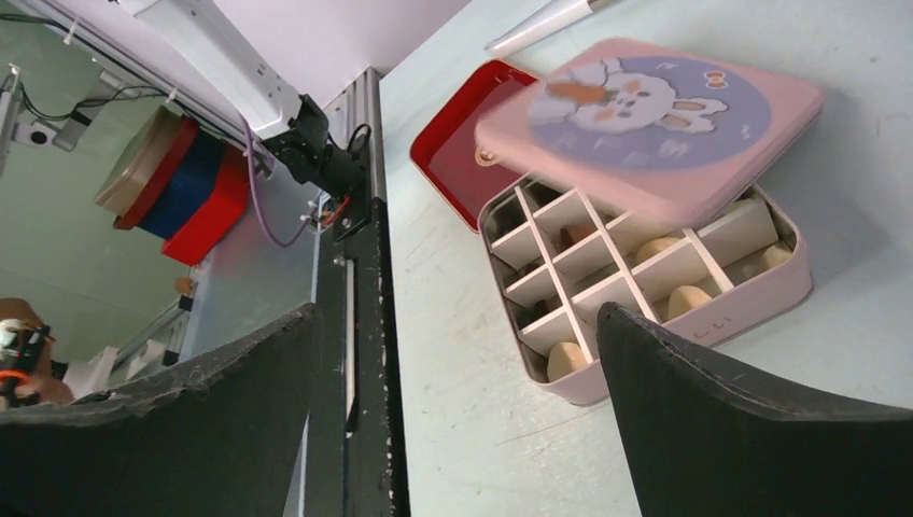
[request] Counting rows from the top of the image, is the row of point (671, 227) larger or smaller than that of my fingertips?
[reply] smaller
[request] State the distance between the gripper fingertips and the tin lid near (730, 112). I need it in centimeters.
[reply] 26.1 centimeters
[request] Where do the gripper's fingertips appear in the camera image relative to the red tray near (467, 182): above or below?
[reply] below
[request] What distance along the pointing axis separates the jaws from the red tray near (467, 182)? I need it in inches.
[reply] 12.9 inches
